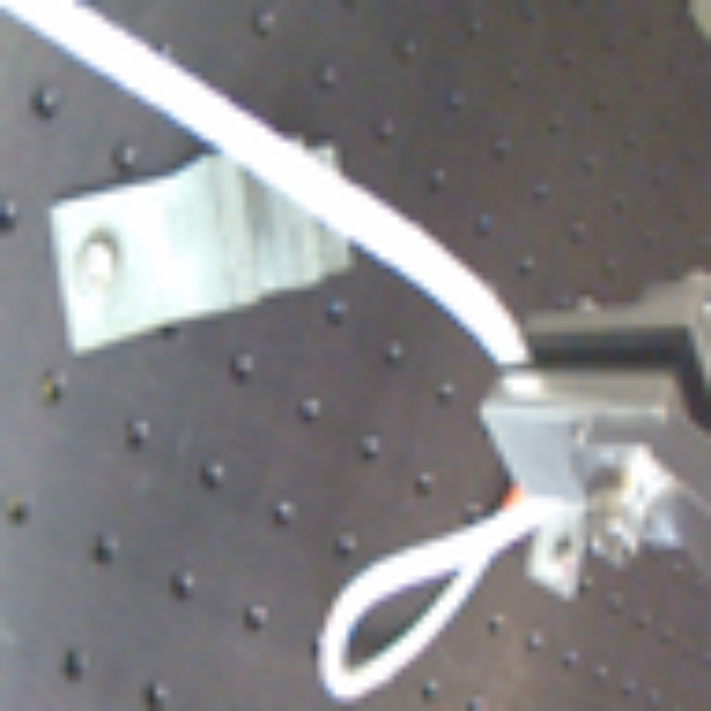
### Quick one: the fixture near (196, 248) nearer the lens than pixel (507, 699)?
Yes.

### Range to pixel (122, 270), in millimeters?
200 mm.

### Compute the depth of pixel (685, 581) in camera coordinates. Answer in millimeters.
369 mm.

